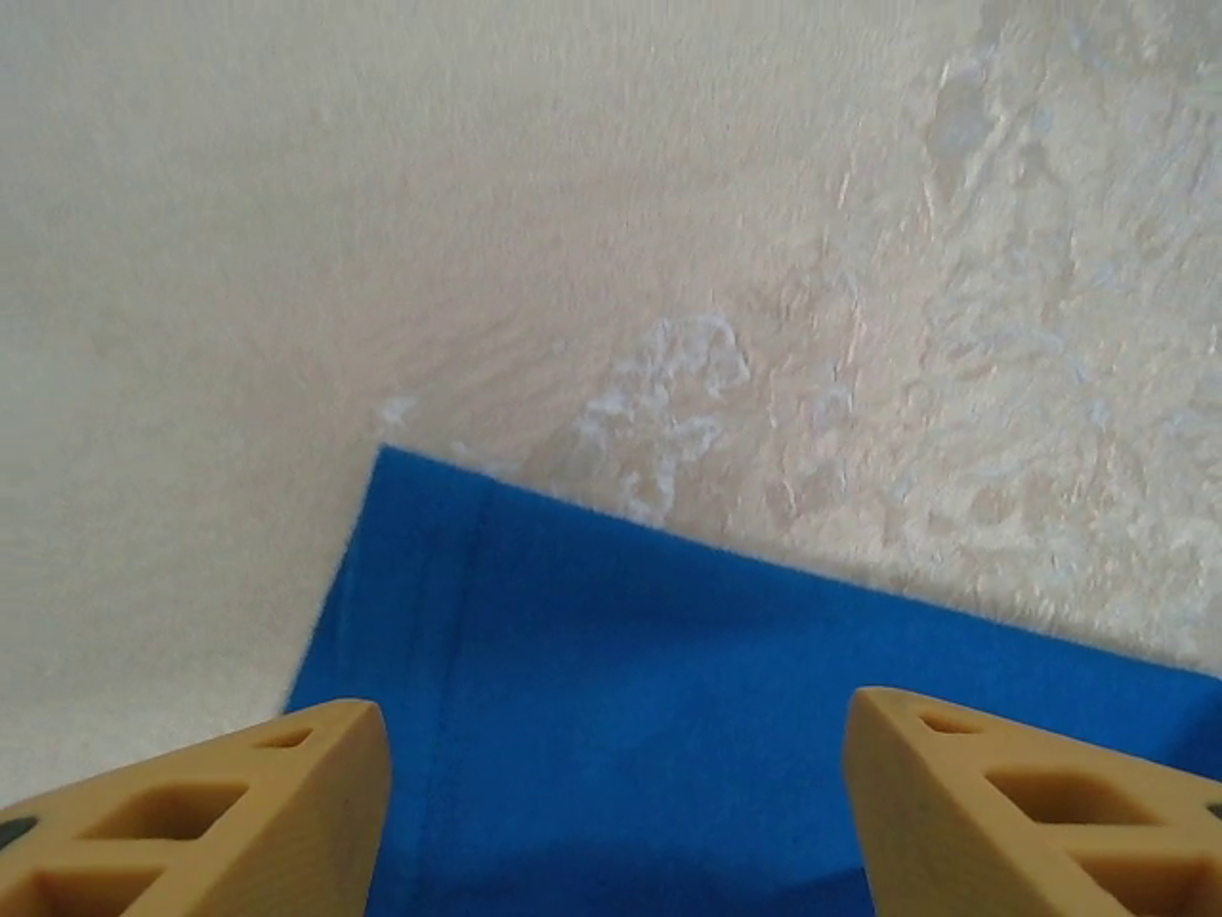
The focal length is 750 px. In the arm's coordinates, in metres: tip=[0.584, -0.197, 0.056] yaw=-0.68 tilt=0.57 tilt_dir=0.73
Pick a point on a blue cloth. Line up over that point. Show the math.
Blue cloth: at (613, 698)
Spot straight below the gripper: (589, 678)
Gap right in the image ≈ 0.004 m
Gap up in the image ≈ -0.003 m
Image right, in the arm's axes = (cos(yaw), sin(yaw)) = (cos(-0.68), sin(-0.68)) = (0.778, -0.629)
Image up, in the arm's axes = (-sin(yaw), cos(yaw)) = (0.629, 0.778)
Move = gap right × image right + gap up × image up = 0.004 × (0.778, -0.629) + (-0.003) × (0.629, 0.778) = (0.001, -0.005) m
Target = tip + move = (0.584, -0.197) + (0.001, -0.005) = (0.585, -0.202) m
Distance to move = √(0.001² + (-0.005)²) = 0.005 m
Already lined up (within 0.02 m)? 0.005 < 0.02, so yes
